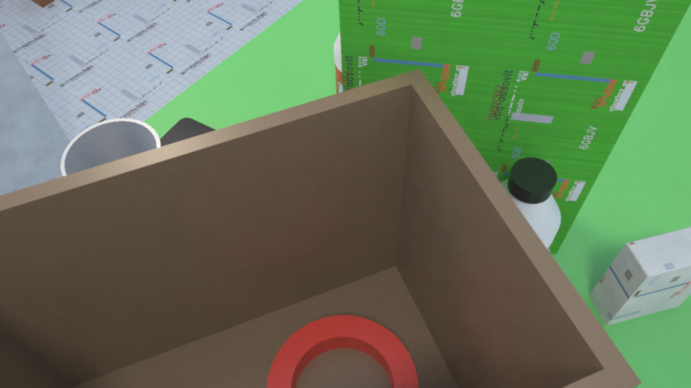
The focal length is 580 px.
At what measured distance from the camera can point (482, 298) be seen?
0.335 m

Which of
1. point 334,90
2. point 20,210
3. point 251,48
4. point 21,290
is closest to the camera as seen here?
point 20,210

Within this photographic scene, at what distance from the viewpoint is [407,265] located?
470mm

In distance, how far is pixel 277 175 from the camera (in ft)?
1.144

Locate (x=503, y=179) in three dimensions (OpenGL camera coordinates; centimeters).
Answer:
(12.1, 1.1, -44.2)

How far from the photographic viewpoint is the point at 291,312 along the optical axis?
0.484 metres

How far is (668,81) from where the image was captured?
639 millimetres

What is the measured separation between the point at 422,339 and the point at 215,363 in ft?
0.550

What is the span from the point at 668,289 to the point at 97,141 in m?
0.488

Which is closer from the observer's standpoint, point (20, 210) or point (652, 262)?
point (20, 210)

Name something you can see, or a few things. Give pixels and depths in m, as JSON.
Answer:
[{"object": "box", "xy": [645, 278], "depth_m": 0.406}]

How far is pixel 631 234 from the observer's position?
525 millimetres

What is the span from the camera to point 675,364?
45.4cm

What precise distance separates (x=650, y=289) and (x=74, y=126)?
1.871 meters

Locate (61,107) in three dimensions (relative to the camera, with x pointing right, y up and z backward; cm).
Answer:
(-96.4, 29.4, -195.2)

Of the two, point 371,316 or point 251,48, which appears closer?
point 371,316

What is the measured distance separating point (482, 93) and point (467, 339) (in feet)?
0.537

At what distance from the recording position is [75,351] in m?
0.415
